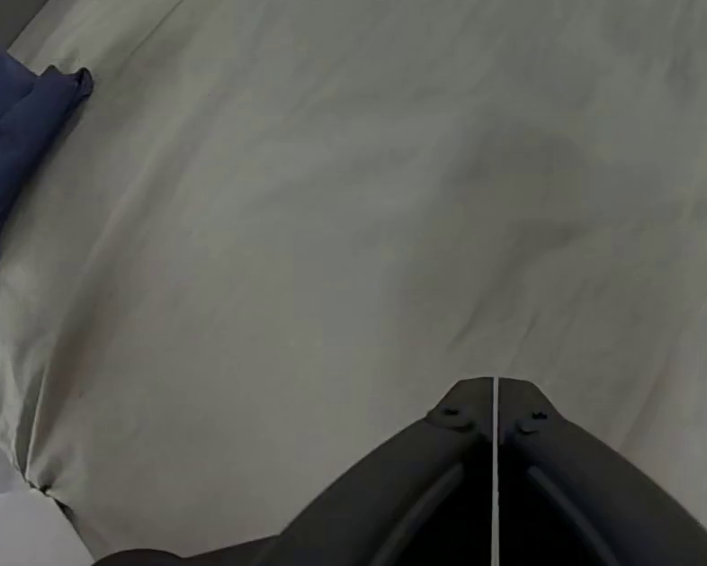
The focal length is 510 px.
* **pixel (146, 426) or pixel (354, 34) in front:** pixel (146, 426)
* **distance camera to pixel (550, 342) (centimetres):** 16.8
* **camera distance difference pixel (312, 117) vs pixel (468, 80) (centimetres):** 3.6
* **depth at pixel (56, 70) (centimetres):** 41.1
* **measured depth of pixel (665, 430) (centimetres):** 14.0
